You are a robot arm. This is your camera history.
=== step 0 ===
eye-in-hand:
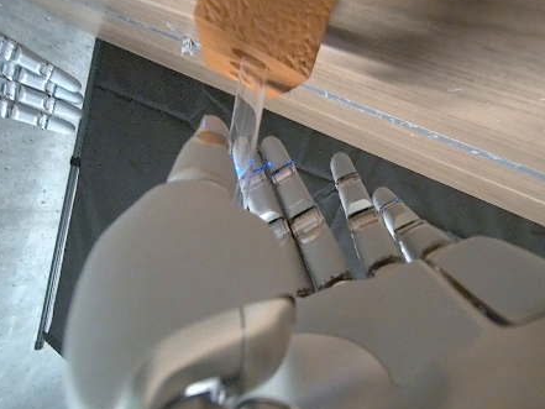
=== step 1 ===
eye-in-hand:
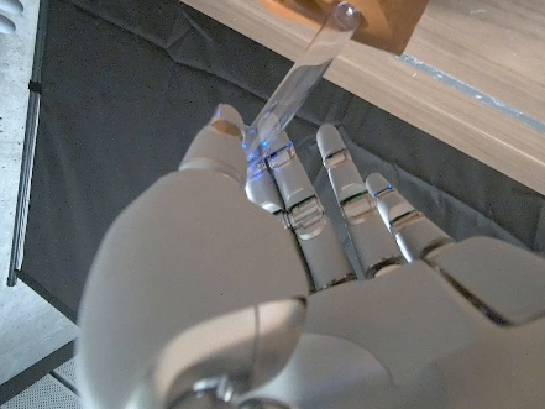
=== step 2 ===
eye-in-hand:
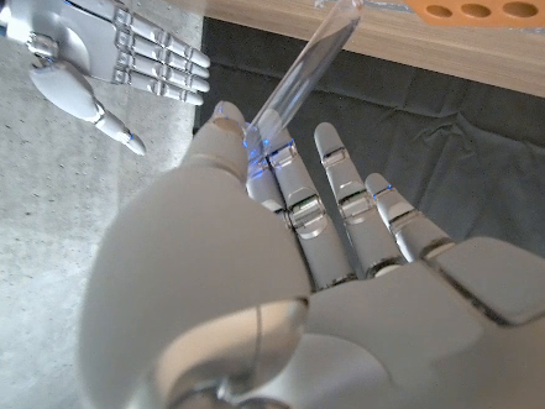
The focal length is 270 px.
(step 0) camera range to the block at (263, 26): 12 centimeters
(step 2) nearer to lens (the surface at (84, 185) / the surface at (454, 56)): the surface at (454, 56)
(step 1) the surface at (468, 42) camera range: 16 centimeters
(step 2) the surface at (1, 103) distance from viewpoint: 67 centimeters
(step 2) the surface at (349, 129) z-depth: 64 centimeters
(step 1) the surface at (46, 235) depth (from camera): 89 centimeters
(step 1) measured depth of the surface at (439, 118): 34 centimeters
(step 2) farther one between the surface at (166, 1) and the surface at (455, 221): the surface at (166, 1)
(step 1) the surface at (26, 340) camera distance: 127 centimeters
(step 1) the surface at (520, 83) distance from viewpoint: 17 centimeters
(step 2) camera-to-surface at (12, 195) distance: 75 centimeters
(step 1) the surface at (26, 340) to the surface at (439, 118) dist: 168 centimeters
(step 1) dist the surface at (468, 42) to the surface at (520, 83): 5 centimeters
